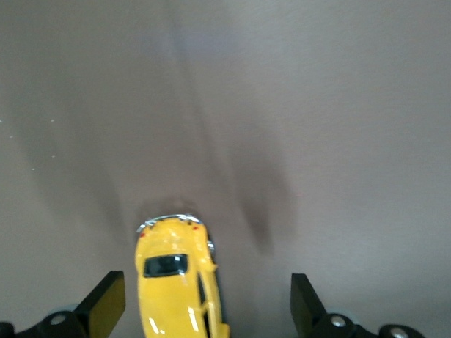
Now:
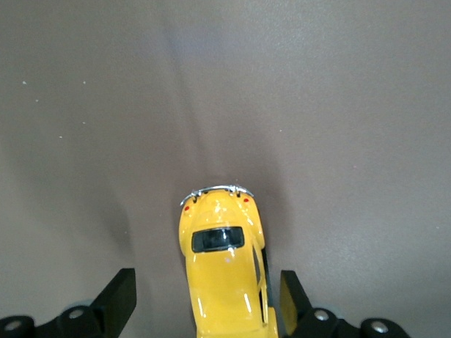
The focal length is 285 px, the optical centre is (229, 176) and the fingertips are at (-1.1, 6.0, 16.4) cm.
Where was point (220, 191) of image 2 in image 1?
[173, 219]
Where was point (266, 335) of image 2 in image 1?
out of view
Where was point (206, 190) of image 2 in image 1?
[162, 218]
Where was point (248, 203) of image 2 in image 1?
[197, 231]
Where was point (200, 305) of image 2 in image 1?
[152, 323]
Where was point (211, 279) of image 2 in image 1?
[159, 301]
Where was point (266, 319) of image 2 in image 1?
[213, 336]
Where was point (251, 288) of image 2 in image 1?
[195, 309]
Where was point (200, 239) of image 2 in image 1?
[151, 265]
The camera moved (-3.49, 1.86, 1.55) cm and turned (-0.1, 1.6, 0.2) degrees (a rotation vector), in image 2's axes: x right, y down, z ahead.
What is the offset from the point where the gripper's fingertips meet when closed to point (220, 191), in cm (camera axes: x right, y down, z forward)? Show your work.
In image 1: (173, 219)
Lens distortion: small
With the camera's turn undone = (173, 219) rotated by (0.1, -1.6, -0.2) degrees = (165, 219)
Disparity in x = 165 - 220 = -55 px
Pixels from centre = 165 - 229 = -64 px
Depth = (focal length * move right - pixels from centre * move ahead) / disparity = (285 * (-3.49) - (-64) * 1.55) / (-55) = (-994.65 - (-99.2)) / (-55) = -895.45 / (-55) = 16.3 cm
Right of the camera = (x - centre x) * depth / focal length = (220 - 229) * 16.3 / 285 = -0.5 cm
Down from the camera = (y - centre y) * depth / focal length = (191 - 176) * 16.3 / 285 = 0.9 cm
From the fingertips = (right, down, depth) - fingertips = (-0.5, 0.9, 16.3) - (-1.1, 6.0, 16.4) = (0.6, -5.1, -0.1) cm
Between the fingers? no
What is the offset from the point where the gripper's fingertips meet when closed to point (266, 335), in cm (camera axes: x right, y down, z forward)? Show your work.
In image 1: out of view, so can't triangulate
Depth ≈ 15.4 cm
Right of the camera = (x - centre x) * depth / focal length = (266 - 229) * 15.4 / 285 = 2.0 cm
Down from the camera = (y - centre y) * depth / focal length = (335 - 176) * 15.4 / 285 = 8.6 cm
From the fingertips = (right, down, depth) - fingertips = (2.0, 8.6, 15.4) - (-1.1, 6.0, 16.4) = (3.1, 2.6, -1.0) cm
Between the fingers? no
